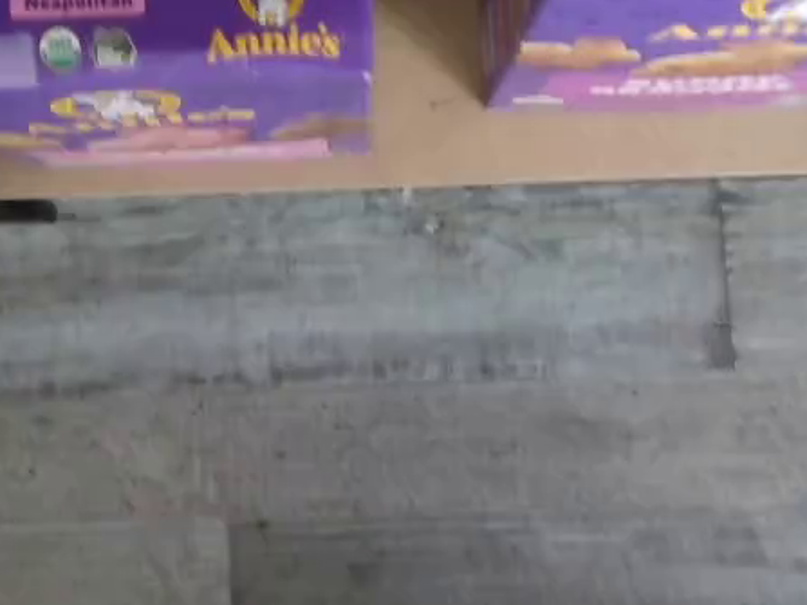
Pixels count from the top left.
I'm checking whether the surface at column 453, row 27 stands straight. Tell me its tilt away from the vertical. 88°.
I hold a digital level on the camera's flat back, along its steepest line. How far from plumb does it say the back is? 89°.
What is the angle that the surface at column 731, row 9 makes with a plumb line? 1°.
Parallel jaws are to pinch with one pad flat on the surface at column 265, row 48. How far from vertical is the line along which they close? 8°.
